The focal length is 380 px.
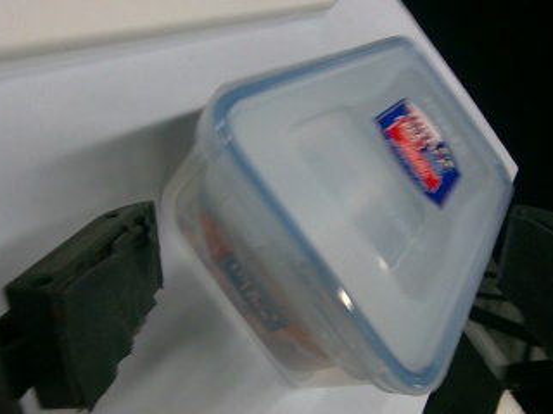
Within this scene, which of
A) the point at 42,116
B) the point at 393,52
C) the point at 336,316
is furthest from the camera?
the point at 393,52

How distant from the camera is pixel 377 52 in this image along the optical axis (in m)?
0.203

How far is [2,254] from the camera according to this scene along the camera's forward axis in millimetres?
131

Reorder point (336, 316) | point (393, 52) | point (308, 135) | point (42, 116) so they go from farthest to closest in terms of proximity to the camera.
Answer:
point (393, 52), point (42, 116), point (308, 135), point (336, 316)

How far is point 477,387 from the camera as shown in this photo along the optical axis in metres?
0.301

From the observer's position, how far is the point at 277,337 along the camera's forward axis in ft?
0.516

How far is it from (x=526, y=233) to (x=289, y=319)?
0.281ft

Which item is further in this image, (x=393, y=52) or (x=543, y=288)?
(x=393, y=52)

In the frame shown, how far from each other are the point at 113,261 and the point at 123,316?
0.011m

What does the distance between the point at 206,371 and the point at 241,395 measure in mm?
18

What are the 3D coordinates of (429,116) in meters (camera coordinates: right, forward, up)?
(0.086, 0.205, 0.051)

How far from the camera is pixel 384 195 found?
0.148 meters

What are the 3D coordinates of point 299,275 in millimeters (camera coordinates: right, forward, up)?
(8, 119, -22)

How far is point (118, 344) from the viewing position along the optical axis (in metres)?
0.073

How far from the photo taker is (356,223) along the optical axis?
0.132 m

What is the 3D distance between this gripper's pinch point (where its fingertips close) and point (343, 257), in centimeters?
1.4

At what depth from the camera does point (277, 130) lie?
13.0 cm

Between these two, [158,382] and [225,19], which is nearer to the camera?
[158,382]

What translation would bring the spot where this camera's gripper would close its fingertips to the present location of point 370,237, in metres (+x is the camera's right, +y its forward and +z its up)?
(0.018, 0.020, -0.003)

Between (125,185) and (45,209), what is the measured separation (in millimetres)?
32

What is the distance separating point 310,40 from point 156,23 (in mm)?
141

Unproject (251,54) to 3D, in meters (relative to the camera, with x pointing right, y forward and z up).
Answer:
(-0.016, 0.252, 0.102)

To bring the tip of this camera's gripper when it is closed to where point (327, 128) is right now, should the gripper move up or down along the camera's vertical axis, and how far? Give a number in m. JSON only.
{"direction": "up", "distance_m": 0.038}

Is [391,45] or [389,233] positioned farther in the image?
[391,45]

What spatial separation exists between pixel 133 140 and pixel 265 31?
0.146 meters

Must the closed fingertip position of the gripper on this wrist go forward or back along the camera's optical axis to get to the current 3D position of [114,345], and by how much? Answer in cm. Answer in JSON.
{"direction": "back", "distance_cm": 4.1}

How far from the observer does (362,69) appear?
184 millimetres
